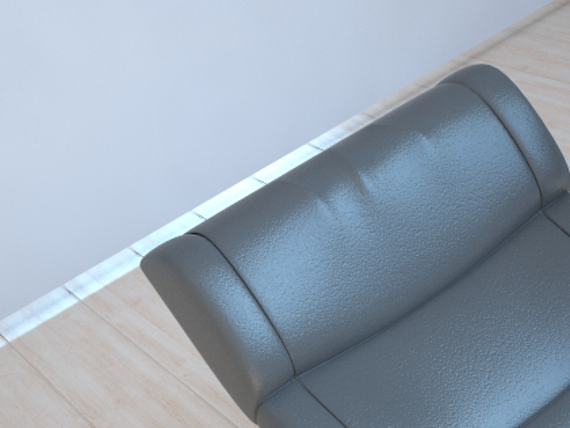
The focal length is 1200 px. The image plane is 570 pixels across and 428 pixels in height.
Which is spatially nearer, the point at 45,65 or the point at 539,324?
the point at 539,324

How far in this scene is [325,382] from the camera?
6.31 feet

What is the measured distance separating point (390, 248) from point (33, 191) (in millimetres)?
1878

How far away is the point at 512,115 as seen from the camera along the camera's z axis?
2.12 meters

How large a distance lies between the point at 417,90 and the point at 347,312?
253 cm

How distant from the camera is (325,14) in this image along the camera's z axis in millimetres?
4050

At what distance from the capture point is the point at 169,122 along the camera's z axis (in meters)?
3.83

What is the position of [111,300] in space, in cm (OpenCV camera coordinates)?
(-53, 26, 371)

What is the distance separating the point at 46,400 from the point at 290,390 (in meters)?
1.60

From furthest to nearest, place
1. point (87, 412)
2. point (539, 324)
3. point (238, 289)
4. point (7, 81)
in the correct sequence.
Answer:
1. point (7, 81)
2. point (87, 412)
3. point (539, 324)
4. point (238, 289)

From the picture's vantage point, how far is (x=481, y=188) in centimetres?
208

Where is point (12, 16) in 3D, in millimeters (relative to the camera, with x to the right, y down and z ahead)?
(-783, -567, 3435)

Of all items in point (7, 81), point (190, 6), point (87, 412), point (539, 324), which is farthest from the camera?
point (190, 6)

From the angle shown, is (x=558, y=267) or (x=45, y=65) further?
(x=45, y=65)

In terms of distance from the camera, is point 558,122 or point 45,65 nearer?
point 45,65

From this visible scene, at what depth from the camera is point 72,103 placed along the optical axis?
362 centimetres

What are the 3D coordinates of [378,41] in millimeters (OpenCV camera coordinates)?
(330, -610, 4209)

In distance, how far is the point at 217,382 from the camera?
321cm

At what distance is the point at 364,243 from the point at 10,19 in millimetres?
1816

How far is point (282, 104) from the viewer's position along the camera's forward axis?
4.06 m

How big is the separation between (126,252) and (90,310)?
270 millimetres

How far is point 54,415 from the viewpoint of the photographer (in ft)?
10.8

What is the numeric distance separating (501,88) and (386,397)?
1.98ft
